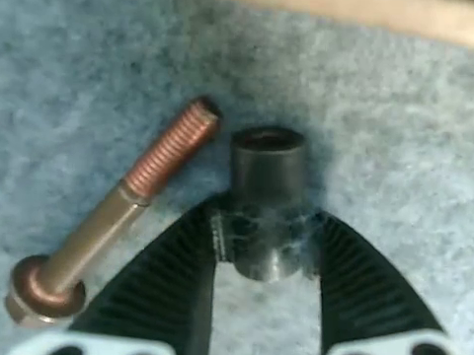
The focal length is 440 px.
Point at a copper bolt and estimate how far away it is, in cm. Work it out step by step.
Pixel: (121, 206)
Edge pixels: (13, 320), (217, 130)
Apparent size = sqrt((217 - 13)**2 + (320 - 130)**2) = 279 px
True size ~ 7.1 cm
Depth = focal length * true size / apparent size = 440 * 7.1 / 279 = 11.2 cm
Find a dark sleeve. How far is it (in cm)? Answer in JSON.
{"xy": [267, 183], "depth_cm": 9.9}
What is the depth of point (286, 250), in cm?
10.5
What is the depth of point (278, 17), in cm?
10.0
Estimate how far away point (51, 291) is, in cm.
11.3
